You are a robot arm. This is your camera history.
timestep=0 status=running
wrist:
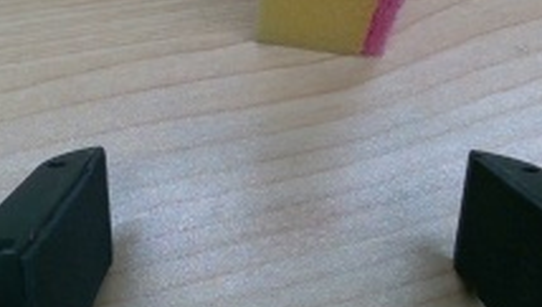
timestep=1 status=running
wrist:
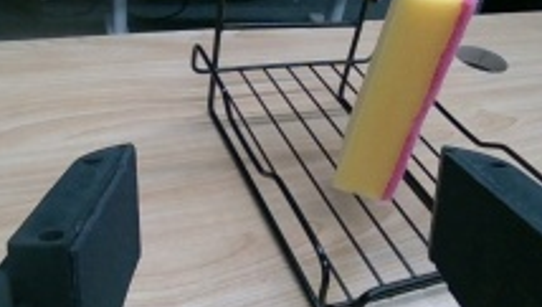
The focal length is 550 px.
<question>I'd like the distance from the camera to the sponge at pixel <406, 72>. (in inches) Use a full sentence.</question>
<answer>The z-distance from the camera to the sponge at pixel <406, 72> is 9.5 inches.</answer>
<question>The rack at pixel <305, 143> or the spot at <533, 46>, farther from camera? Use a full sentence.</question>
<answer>Comparing the spot at <533, 46> and the rack at pixel <305, 143>, the more distant object is the spot at <533, 46>.</answer>
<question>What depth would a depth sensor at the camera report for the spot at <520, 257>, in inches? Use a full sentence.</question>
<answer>In this image, the depth of the spot at <520, 257> is roughly 3.1 inches.</answer>
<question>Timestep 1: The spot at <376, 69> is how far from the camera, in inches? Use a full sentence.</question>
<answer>The estimated depth of the spot at <376, 69> from the camera is 9.9 inches.</answer>
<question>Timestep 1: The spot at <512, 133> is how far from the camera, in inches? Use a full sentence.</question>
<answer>Measured from the camera, the spot at <512, 133> is 16.9 inches away.</answer>
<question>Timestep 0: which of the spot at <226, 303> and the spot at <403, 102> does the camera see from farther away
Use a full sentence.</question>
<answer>Ranking the spot at <226, 303> and the spot at <403, 102> by depth, the farther comes out as the spot at <403, 102>.</answer>
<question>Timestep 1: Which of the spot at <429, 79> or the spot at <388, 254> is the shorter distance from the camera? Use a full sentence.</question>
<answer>Comparing the spot at <429, 79> and the spot at <388, 254>, the smaller distance from the camera belongs to the spot at <429, 79>.</answer>
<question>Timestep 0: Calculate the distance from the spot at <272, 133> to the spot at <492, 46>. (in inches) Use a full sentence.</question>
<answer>As the crow flies, the spot at <272, 133> to the spot at <492, 46> is 2.4 inches.</answer>
